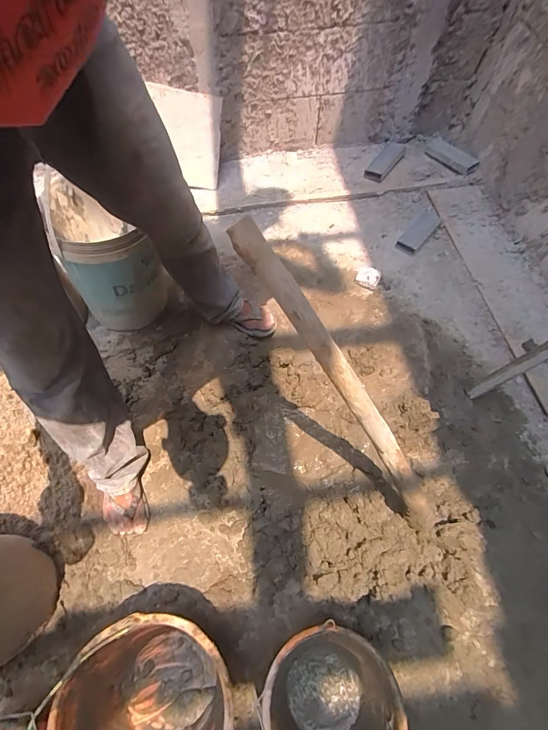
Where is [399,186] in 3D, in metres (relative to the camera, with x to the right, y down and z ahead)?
(0.475, -0.677, 1.419)

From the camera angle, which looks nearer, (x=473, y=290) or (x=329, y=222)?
(x=473, y=290)

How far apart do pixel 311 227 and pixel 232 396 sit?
76.2cm

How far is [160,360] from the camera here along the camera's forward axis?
3.635ft

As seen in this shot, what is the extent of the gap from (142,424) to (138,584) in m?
0.407

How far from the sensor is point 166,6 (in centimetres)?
111.5

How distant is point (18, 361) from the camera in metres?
0.532

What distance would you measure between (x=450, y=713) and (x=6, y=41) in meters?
1.162

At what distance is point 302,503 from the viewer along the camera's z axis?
763 millimetres

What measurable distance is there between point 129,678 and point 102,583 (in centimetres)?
20.1

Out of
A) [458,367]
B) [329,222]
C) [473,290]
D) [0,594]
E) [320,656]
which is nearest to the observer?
[0,594]

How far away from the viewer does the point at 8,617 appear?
600mm

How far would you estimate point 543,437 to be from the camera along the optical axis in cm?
97.7

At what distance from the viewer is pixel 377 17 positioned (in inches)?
47.23

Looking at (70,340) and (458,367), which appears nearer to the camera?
(70,340)

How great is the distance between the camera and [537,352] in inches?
32.72

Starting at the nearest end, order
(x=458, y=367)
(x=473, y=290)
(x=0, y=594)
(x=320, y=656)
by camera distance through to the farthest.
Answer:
(x=0, y=594)
(x=320, y=656)
(x=458, y=367)
(x=473, y=290)

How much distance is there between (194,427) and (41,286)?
52.6 centimetres

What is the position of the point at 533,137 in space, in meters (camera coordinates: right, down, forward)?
(0.804, -0.702, 1.179)

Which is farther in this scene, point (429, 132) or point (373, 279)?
point (429, 132)

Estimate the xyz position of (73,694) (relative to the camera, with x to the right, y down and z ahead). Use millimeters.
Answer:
(-363, 596, 594)

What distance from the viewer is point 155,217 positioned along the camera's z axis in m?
0.714

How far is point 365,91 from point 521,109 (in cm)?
52.1
